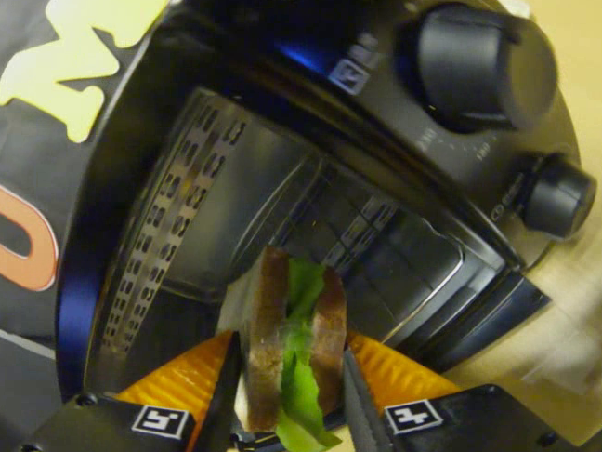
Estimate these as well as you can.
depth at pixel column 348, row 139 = 0.062 m.
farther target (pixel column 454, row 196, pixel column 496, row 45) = Pixel column 454, row 196.
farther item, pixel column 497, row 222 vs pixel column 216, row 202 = Pixel column 216, row 202.
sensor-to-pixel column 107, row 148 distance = 0.052 m.
